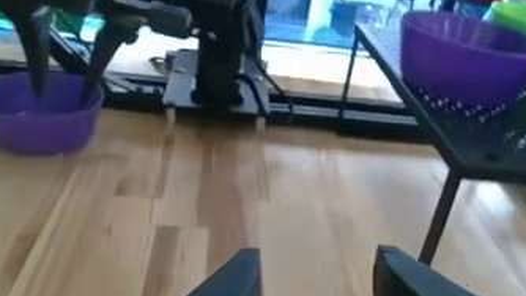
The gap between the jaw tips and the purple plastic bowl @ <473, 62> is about 0.311 m.
